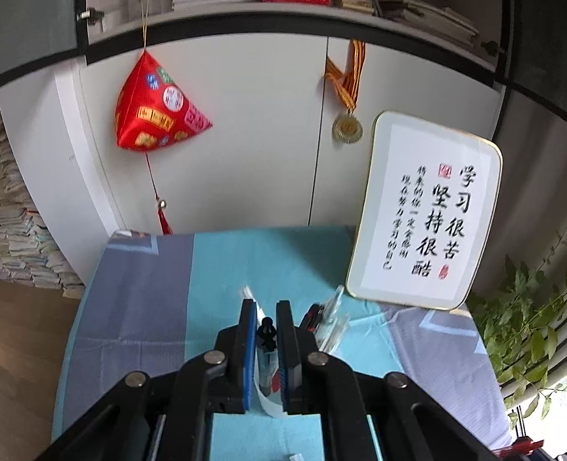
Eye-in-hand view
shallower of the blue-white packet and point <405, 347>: Blue-white packet not visible
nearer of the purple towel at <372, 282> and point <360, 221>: Not found
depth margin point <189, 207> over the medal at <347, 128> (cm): 10
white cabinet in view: Yes
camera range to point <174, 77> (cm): 40
